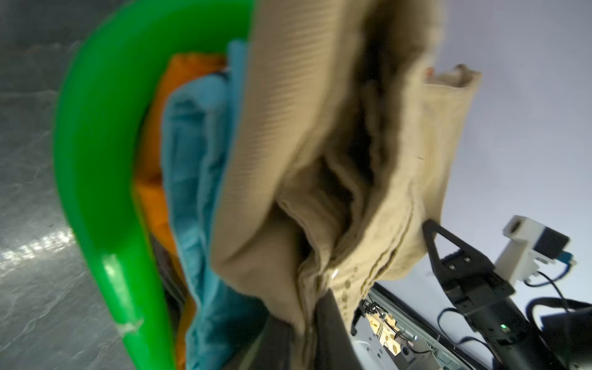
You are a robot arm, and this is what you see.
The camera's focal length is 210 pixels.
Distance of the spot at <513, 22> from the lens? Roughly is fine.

0.34 meters.

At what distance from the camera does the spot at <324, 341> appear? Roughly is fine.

0.06 meters.

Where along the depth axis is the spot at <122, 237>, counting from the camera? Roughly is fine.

0.08 meters.

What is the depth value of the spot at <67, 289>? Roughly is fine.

0.15 meters.

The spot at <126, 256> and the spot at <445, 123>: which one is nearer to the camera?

The spot at <126, 256>.

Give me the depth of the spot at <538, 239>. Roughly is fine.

0.24 meters.

